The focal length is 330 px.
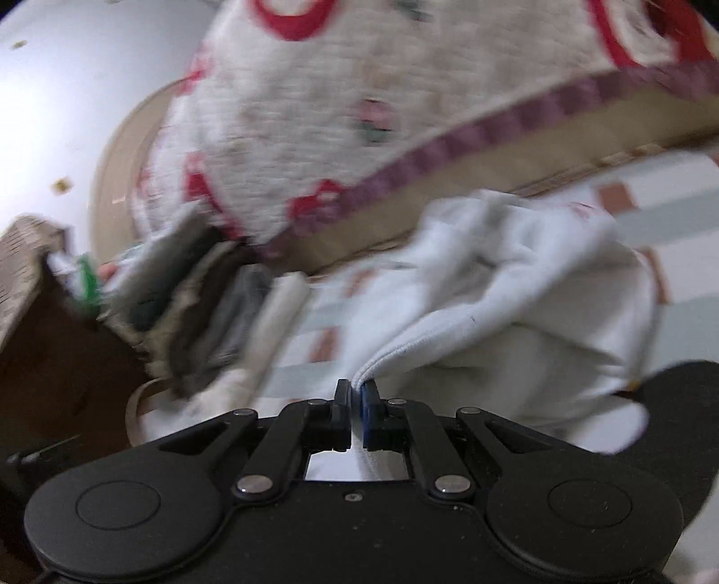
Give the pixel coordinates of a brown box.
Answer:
(50, 315)

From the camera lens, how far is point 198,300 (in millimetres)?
576

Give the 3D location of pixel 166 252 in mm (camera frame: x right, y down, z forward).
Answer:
(-355, -115, 559)

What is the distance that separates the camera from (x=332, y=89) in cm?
42.4

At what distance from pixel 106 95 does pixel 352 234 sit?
1856 mm

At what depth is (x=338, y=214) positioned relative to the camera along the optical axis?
61.0cm

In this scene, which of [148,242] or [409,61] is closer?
[409,61]

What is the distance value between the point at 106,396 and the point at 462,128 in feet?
3.370

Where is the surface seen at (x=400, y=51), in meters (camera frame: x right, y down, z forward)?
(0.063, -0.346, 0.341)

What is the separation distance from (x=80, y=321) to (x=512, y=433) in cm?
102.9

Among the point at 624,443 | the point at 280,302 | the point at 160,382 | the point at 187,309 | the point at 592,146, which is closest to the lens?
the point at 624,443

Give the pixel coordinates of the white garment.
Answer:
[494,288]

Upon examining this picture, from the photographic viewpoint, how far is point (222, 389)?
53.4cm

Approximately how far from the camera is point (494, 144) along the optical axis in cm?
39.2

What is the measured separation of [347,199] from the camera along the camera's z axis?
0.583m

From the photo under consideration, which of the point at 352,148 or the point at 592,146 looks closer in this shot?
the point at 592,146

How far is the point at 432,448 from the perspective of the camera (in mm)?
70

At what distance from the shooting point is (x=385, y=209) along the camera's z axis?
0.571 metres

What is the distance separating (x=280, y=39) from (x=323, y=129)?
17.7 cm
